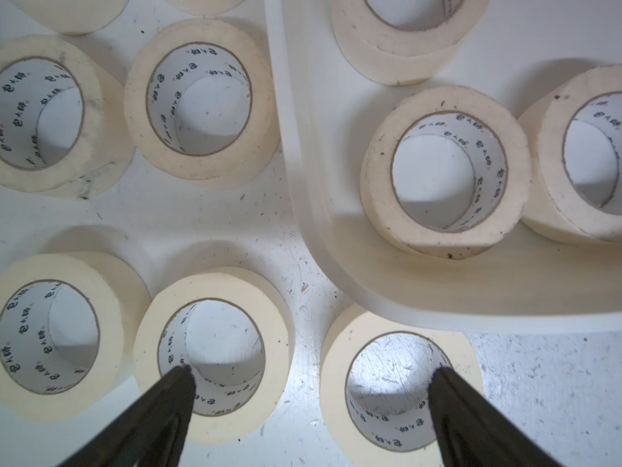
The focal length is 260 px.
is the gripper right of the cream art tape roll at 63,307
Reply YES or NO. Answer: YES.
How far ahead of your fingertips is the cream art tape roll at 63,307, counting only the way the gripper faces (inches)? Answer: 4.5
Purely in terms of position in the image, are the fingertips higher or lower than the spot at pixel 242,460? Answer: Higher.
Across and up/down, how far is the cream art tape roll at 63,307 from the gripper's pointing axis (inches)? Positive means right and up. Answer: [-8.7, -2.8]
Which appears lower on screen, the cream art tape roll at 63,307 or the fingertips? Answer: The fingertips.
